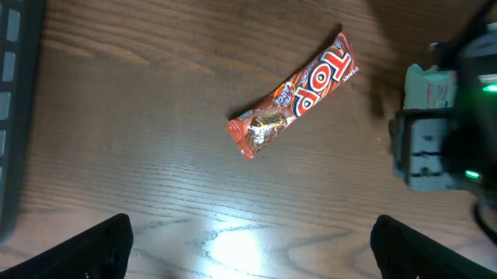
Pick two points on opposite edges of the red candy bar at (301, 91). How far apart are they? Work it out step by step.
True size ≈ 16.8 cm
Edge pixels: (237, 143), (352, 50)
Apparent size = √((352 - 237)² + (143 - 50)²) = 148 px
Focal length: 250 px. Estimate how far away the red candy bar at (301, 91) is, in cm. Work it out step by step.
Depth = focal length × true size / apparent size = 250 × 16.8 / 148 = 28.4 cm
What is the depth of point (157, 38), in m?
0.282
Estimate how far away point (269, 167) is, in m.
0.316
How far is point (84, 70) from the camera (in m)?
0.279
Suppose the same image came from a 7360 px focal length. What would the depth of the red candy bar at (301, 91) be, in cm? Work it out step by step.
Depth = focal length × true size / apparent size = 7360 × 16.8 / 148 = 835.5 cm
